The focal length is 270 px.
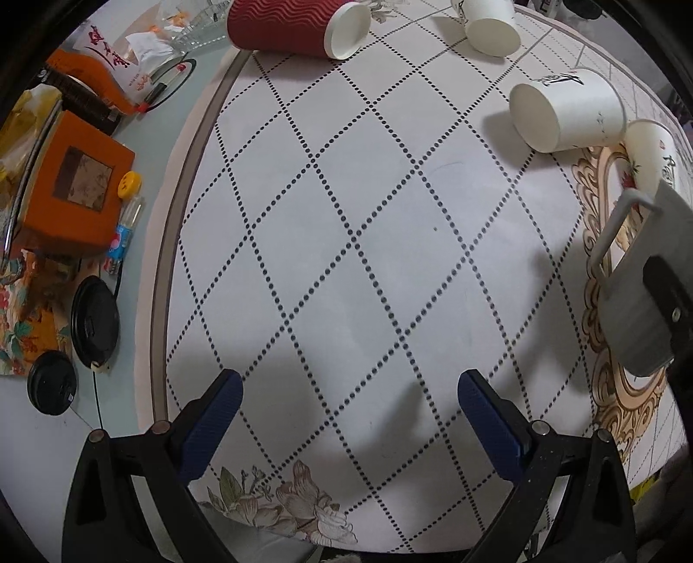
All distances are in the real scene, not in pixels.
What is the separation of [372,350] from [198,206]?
160 millimetres

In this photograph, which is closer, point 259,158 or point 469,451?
point 469,451

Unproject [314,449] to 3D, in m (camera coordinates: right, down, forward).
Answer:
(-0.021, 0.098, 0.146)

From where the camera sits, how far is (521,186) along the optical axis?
0.14 m

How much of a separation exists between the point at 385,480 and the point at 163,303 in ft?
0.66

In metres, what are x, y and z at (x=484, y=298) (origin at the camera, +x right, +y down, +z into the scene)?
(0.079, 0.003, 0.141)

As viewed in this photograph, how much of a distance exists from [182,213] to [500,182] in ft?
0.76

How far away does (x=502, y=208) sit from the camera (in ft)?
0.47

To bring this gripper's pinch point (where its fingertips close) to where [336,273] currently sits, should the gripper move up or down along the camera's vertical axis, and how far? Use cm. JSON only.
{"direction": "up", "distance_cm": 4.6}

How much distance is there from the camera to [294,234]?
0.16m

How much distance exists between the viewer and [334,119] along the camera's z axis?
0.16 meters

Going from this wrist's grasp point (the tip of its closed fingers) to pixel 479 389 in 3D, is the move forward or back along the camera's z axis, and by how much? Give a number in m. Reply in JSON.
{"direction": "back", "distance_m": 0.040}

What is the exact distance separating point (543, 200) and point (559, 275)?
0.05 meters

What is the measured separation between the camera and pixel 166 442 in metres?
0.06

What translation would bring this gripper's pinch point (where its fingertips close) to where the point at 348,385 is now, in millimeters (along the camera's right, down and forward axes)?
(0, 18, 16)

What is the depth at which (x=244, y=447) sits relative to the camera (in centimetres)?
15.1

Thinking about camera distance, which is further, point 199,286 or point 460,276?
point 199,286

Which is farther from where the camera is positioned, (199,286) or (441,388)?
(199,286)

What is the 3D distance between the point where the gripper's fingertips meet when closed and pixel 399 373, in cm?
3.3

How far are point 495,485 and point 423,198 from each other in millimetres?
201

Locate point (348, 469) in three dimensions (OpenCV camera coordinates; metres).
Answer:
(0.000, 0.111, 0.142)

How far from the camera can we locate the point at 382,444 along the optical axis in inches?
5.56

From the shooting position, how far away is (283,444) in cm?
14.8

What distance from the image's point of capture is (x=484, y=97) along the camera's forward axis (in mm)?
148

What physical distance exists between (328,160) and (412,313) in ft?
0.36
